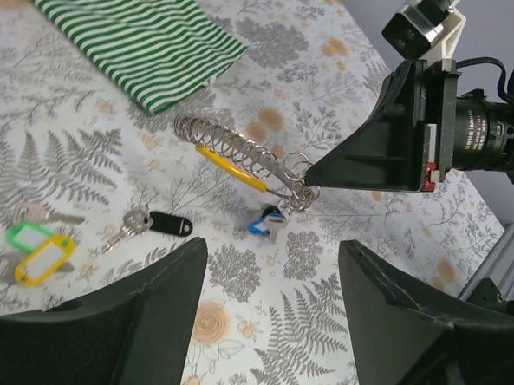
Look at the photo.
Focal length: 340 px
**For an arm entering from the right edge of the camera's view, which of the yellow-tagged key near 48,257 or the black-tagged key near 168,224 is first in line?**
The black-tagged key

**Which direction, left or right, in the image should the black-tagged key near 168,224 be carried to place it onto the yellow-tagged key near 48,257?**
Left

